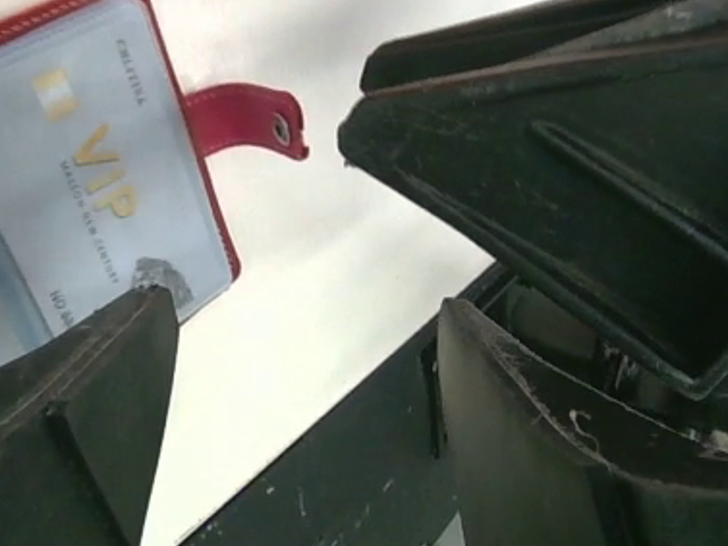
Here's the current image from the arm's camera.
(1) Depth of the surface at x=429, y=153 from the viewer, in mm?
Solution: About 142 millimetres.
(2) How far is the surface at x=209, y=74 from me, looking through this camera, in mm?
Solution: About 236 millimetres.
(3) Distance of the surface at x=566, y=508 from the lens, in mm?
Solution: About 70 millimetres.
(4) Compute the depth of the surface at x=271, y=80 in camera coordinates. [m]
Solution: About 0.260 metres.
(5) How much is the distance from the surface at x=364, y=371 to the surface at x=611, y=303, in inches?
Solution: About 8.5 inches.
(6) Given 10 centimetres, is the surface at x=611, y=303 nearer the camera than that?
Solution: Nope.
